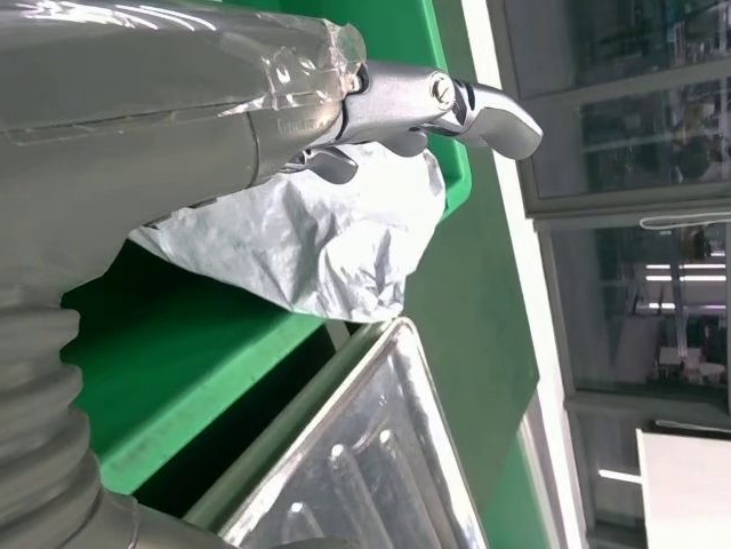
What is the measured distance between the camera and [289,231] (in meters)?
0.20

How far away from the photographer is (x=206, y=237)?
0.20m

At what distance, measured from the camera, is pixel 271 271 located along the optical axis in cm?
20.3

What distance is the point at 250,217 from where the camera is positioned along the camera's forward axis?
7.90 inches

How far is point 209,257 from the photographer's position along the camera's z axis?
20.3 centimetres

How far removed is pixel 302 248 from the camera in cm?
20.3
